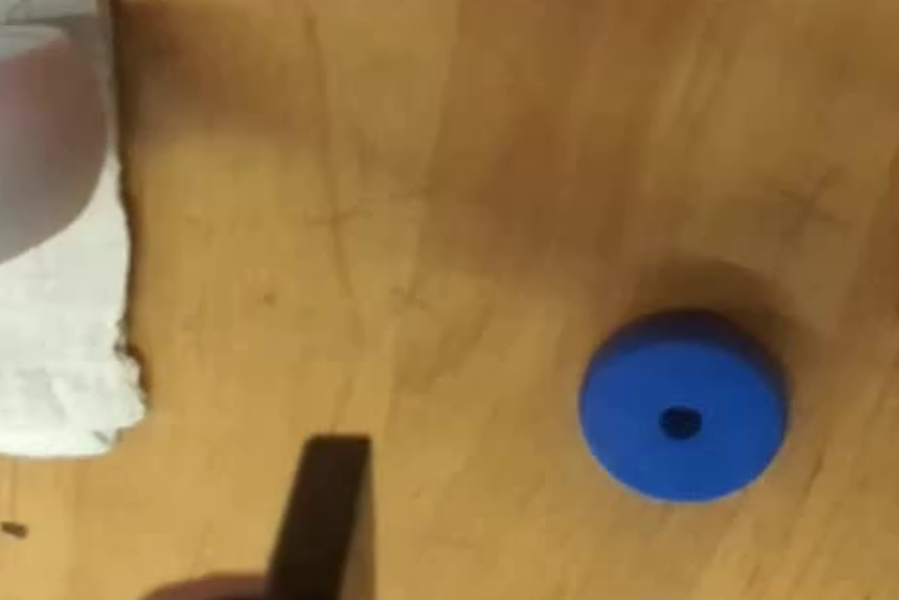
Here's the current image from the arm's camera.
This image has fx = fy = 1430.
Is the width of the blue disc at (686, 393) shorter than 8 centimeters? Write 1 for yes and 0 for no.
1
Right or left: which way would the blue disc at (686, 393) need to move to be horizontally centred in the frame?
left
